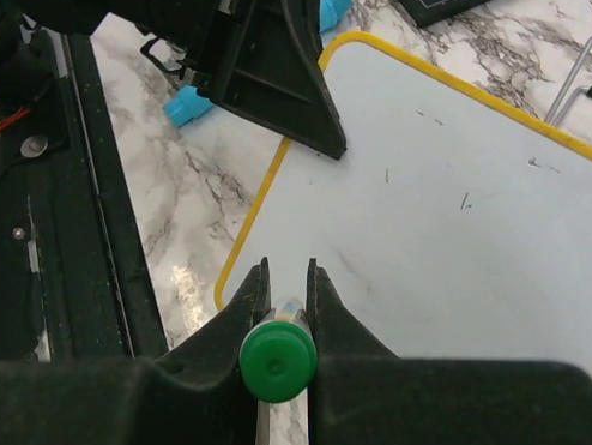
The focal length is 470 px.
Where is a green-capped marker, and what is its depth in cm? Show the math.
Position in the image: (278, 365)
Endpoints: (240, 365), (313, 342)
Apparent size = sqrt((313 - 240)^2 + (365 - 342)^2) = 77 px
True size: about 1.2 cm
Distance = focal length * true size / apparent size = 470 * 1.2 / 77 = 7.3 cm
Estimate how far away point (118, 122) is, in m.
0.50
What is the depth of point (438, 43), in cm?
49.4
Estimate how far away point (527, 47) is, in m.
0.48
